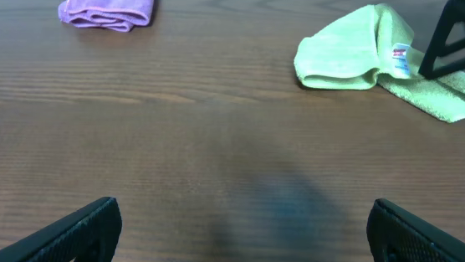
required fingertip move to reach the purple cloth near (110, 2) - 7.8 in to the left, 1.9 in up, 14.6 in forward
gripper approach offset of the green cloth near (343, 61) - 9.3 in
hand lateral shift for the green cloth near (343, 61) - 4.6 in to the right
lateral correction for the white tag near (401, 48) - 7.4 in to the right
forward distance from fingertips along the gripper's axis to the white tag near (401, 48) - 9.9 in
